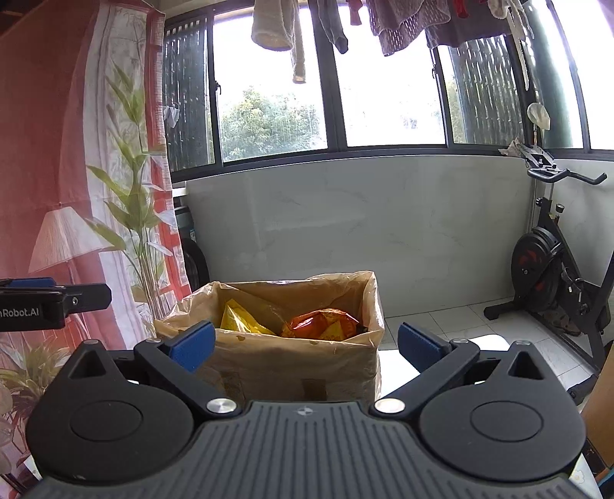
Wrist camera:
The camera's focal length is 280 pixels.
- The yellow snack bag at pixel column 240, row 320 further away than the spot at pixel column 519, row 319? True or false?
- false
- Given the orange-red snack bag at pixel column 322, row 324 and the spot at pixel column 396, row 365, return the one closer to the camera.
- the orange-red snack bag at pixel column 322, row 324
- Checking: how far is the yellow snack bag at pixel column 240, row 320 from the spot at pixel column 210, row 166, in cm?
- 147.4 cm
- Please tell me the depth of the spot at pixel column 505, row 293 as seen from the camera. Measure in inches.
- 65.4 in
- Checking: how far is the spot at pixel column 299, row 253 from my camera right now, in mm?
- 1666 mm
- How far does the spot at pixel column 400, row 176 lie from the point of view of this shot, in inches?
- 60.0 in
